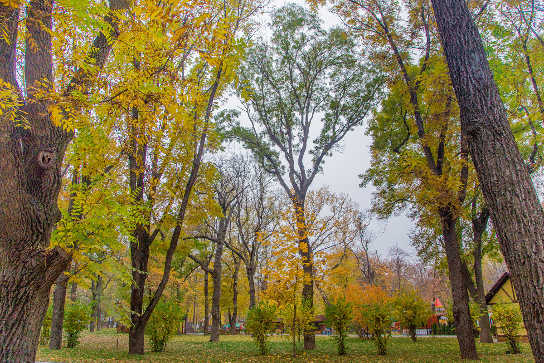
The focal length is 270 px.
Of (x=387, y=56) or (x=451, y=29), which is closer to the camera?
(x=451, y=29)

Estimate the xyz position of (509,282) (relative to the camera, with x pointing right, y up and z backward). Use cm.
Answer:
(1298, -549, -1503)

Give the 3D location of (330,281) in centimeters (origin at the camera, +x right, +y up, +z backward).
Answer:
(189, -324, -891)

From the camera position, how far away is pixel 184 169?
8172mm

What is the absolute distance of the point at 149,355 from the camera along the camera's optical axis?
7.71m

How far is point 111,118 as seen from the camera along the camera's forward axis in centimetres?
313

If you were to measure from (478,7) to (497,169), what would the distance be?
26.5 ft

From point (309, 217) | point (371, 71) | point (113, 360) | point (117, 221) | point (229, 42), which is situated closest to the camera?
point (229, 42)

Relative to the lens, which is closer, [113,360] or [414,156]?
[113,360]

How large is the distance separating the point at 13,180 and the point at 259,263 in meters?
24.1

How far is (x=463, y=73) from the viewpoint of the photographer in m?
3.21

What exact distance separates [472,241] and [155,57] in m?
17.5

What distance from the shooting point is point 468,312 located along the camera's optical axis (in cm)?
764

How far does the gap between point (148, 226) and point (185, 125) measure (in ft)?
20.5

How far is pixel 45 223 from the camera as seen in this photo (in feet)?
7.75

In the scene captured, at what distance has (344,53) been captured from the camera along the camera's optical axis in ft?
42.8

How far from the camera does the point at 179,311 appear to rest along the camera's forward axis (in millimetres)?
9867

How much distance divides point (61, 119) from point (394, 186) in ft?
43.2

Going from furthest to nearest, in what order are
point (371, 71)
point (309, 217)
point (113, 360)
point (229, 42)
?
point (371, 71) > point (309, 217) > point (113, 360) > point (229, 42)

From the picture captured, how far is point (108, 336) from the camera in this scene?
18438 millimetres

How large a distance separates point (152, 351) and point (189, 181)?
248 inches

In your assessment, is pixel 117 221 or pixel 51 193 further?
pixel 117 221

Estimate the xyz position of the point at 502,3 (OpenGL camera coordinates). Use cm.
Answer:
(680, 525, -810)
